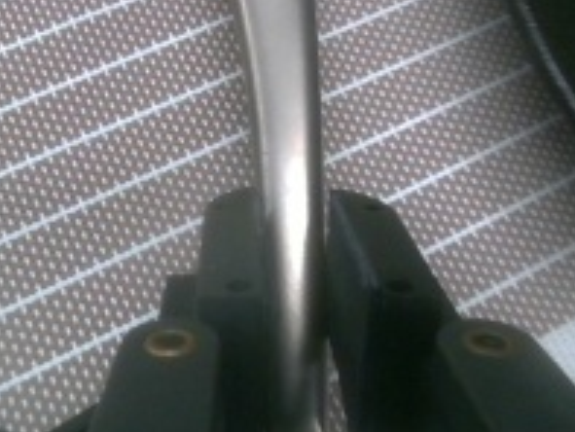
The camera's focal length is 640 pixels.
the spot at <299, 234> camera distance: 96mm
the spot at <138, 176> z distance from camera: 123mm
the spot at <115, 100> depth value: 126mm
foreground pick, the spot at <234, 261> vs the spot at <383, 153>: The spot at <234, 261>
the spot at <418, 348> z distance from camera: 76mm
